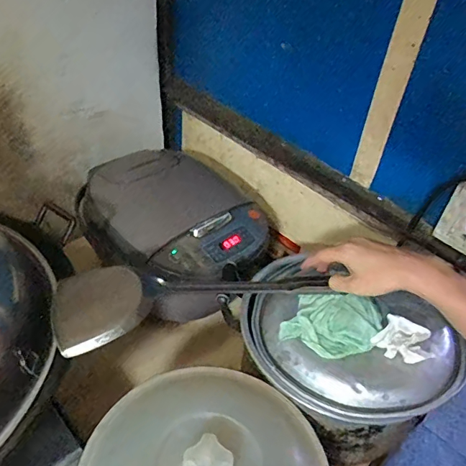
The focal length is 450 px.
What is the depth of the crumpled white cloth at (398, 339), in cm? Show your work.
Edges: (380, 330), (434, 356)
Real size ≈ 6.9 cm
Size in pixels = √((434 - 380)² + (356 - 330)²) = 60 px
Depth = focal length · real size / size in pixels = 450 · 6.9 / 60 = 51.8 cm
